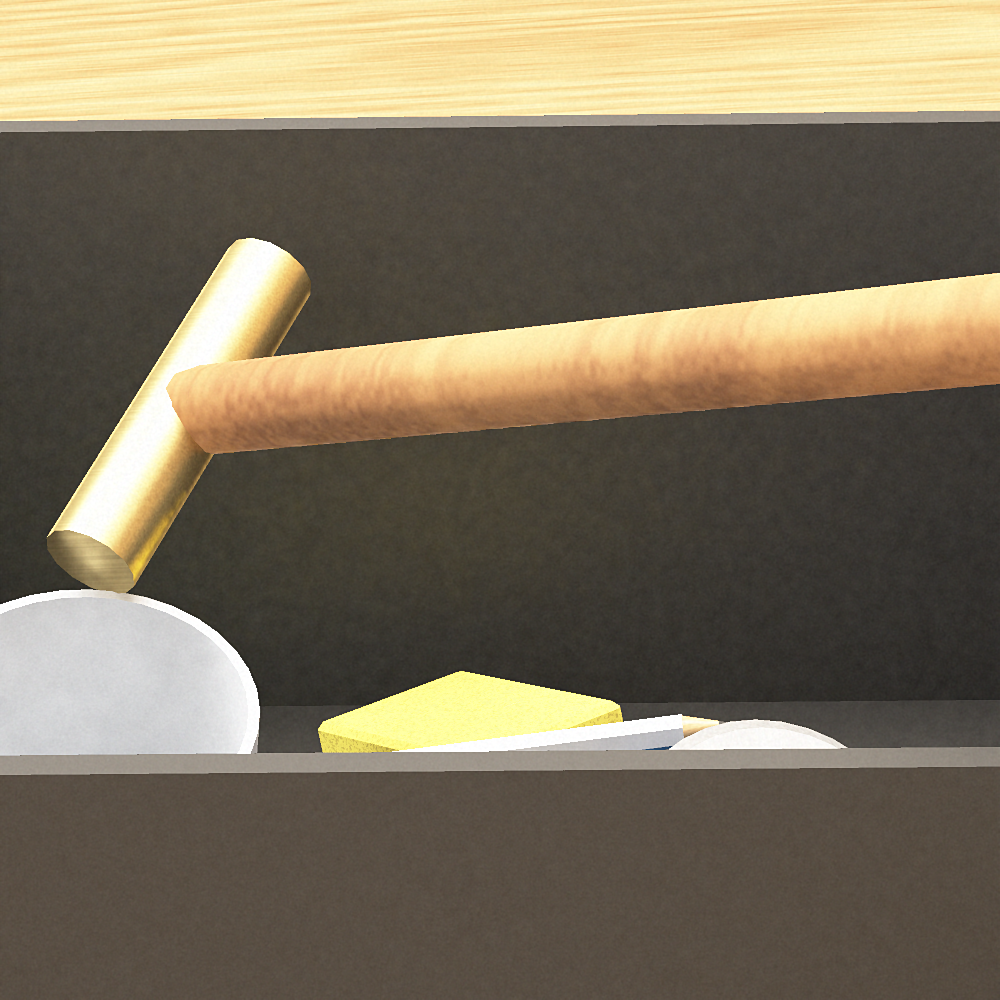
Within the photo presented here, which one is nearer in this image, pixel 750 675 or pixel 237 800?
pixel 237 800

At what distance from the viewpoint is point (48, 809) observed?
0.74m

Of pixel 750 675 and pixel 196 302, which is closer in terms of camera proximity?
pixel 196 302

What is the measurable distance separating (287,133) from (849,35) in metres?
0.57

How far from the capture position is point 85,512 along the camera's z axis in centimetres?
89.4

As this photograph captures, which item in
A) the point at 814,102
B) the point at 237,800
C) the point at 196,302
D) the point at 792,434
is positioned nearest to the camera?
the point at 237,800

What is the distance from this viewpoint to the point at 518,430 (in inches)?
40.86

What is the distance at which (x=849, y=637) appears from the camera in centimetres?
108.4

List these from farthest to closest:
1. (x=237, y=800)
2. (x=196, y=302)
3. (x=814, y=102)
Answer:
1. (x=814, y=102)
2. (x=196, y=302)
3. (x=237, y=800)

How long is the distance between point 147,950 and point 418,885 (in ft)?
0.22

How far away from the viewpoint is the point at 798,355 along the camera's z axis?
0.77m

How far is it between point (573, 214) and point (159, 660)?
19.0 cm

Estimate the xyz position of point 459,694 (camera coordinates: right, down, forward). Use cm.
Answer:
(-1.2, 5.9, 100.4)

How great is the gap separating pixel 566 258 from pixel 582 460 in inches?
2.92

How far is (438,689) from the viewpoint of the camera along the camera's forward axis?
1015mm

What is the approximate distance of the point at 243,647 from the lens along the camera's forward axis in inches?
42.83

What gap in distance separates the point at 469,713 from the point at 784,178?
0.603 feet

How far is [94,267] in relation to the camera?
1.00 m

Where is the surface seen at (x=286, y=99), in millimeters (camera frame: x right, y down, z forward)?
(-93, -175, 1451)

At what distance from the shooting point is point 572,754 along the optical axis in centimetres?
74.1

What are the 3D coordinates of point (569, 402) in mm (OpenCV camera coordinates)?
(17, -24, 823)

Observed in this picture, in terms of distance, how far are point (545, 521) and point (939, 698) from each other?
0.15 m
